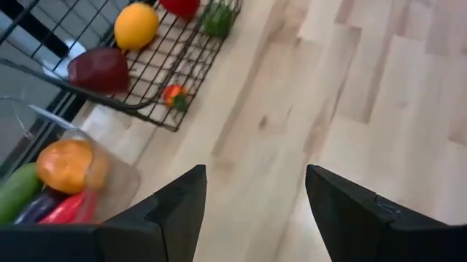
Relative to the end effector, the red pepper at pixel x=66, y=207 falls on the left.
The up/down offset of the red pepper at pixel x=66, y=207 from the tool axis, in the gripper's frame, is 111 millimeters down.
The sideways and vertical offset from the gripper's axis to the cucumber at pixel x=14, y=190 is 277 millimeters to the left and 106 millimeters down.
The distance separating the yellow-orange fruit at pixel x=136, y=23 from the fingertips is 346 millimeters.
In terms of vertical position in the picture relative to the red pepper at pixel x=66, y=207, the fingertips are further up.
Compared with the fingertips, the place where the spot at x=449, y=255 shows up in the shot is lower.
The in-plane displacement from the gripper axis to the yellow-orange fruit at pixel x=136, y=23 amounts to 160 millimeters to the left and 90 millimeters up.
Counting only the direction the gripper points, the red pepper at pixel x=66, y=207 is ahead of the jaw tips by 119 millimeters.
